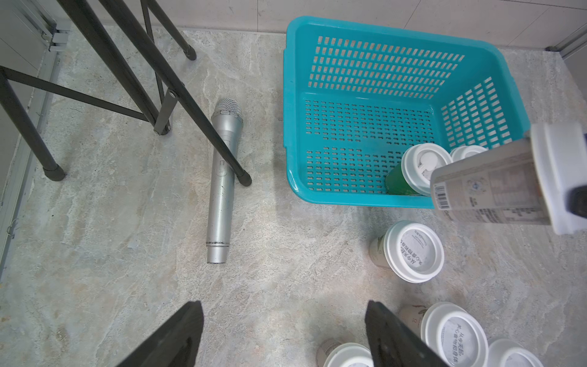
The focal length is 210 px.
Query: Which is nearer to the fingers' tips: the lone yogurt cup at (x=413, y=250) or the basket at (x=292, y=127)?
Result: the basket
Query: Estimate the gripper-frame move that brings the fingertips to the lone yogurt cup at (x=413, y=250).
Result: right by 6 inches; down by 4 inches; forward by 5 inches
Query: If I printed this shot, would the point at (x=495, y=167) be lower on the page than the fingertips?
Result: no
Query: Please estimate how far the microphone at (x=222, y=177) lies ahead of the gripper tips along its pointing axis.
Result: 8 inches
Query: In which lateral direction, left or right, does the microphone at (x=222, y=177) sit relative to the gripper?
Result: left
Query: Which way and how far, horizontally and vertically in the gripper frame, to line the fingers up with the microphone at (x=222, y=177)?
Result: left by 4 inches; down by 1 inch
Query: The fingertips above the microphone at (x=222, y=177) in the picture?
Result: no
